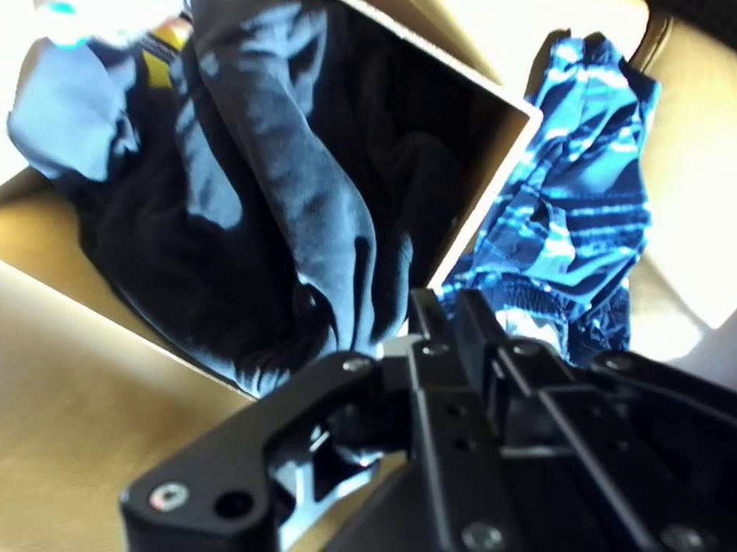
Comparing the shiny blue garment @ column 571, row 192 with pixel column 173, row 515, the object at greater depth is the shiny blue garment @ column 571, row 192.
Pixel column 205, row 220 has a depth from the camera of 47 centimetres.
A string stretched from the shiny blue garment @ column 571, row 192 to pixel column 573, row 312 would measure 14 centimetres.
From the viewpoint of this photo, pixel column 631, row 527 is 7 centimetres away.
